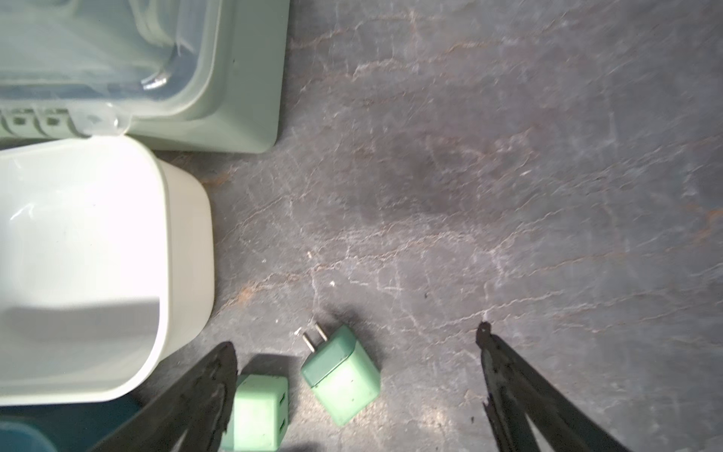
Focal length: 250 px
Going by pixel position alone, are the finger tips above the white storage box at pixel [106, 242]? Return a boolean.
False.
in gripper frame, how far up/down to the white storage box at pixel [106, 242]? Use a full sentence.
The gripper's vertical error to the white storage box at pixel [106, 242], expressed in its own frame, is 0.036 m down.
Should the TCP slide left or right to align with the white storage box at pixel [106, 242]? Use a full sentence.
To reach the white storage box at pixel [106, 242], the hand has to go left.
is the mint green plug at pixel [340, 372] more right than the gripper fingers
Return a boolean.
False
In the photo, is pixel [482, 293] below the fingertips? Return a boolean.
False.
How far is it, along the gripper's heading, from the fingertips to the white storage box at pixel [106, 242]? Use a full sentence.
The remaining forward travel before the fingers are even with the white storage box at pixel [106, 242] is 0.140 m.
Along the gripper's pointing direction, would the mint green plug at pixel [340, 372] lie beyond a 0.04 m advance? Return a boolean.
True
